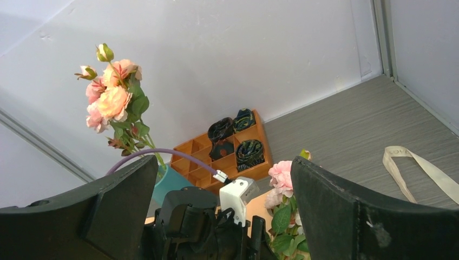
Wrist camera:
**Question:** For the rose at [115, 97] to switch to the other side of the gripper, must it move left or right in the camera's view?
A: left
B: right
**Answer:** B

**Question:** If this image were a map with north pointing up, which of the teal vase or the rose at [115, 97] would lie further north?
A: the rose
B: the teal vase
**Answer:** A

